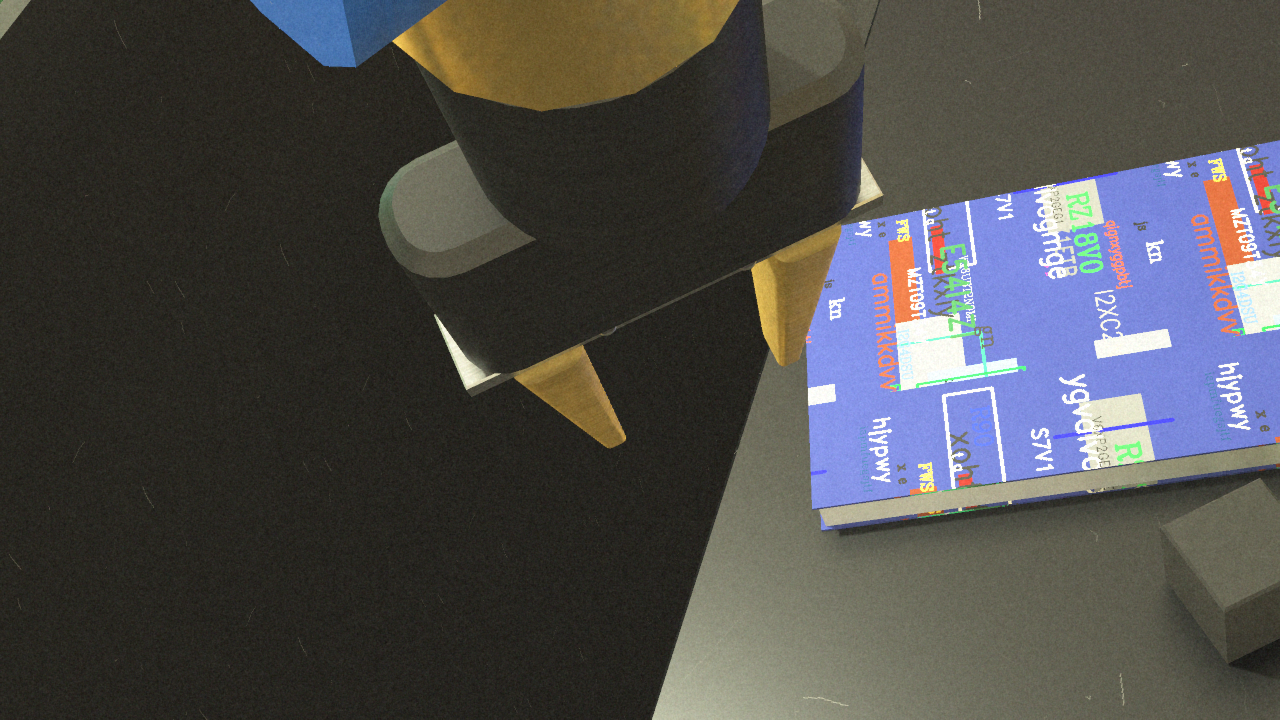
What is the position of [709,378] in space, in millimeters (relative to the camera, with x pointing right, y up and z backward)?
(71, -19, -1506)

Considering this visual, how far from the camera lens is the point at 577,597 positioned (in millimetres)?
1267

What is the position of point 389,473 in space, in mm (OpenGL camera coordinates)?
(-171, -77, -1008)

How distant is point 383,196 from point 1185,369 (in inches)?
15.19

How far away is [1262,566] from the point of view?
0.482m

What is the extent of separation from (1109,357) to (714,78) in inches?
15.68

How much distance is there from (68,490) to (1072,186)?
512 mm

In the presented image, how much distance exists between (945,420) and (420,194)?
1.166 feet

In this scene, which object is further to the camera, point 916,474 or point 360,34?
point 916,474

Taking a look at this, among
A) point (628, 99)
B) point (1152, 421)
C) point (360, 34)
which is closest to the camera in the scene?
point (360, 34)

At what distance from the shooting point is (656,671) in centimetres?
142.3

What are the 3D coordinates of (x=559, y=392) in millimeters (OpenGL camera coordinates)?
(-19, -8, -342)

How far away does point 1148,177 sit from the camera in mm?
626

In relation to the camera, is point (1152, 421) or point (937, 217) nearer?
point (1152, 421)

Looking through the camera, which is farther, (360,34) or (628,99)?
(628,99)

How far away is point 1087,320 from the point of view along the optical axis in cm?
59.1

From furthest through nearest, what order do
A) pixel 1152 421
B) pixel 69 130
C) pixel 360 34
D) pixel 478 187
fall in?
pixel 69 130 > pixel 1152 421 > pixel 478 187 > pixel 360 34

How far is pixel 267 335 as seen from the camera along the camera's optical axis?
887 millimetres

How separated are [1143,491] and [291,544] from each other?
547 millimetres

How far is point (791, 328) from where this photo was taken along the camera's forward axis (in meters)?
0.379

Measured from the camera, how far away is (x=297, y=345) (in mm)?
913

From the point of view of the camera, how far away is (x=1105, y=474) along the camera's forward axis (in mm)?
554

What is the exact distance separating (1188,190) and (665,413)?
0.832 metres
